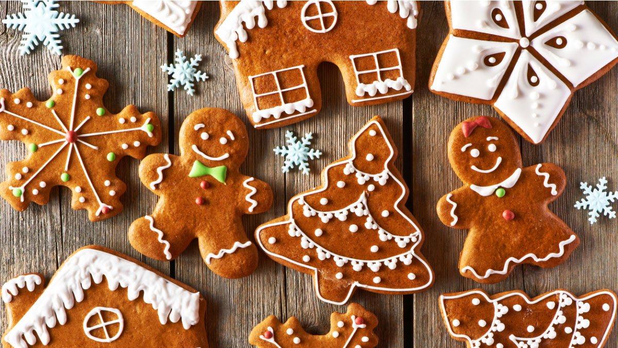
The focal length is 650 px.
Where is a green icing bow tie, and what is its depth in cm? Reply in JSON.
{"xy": [209, 171], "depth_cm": 38.8}
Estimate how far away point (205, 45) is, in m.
0.402
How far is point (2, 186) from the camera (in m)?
0.392
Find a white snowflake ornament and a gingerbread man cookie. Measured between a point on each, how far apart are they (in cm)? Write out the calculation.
White snowflake ornament: pixel (184, 72), depth ≈ 39.9 cm
Gingerbread man cookie: pixel (203, 196), depth ≈ 39.0 cm
Difference across the image ≈ 7.7 cm
Depth difference = 39.9 − 39.0 = 0.9 cm
Distance = √(difference across the image² + depth difference²) = √(7.7² + 0.9²) = 7.8 cm
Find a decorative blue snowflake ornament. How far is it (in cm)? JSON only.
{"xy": [297, 152], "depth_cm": 39.8}
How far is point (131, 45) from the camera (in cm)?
40.4
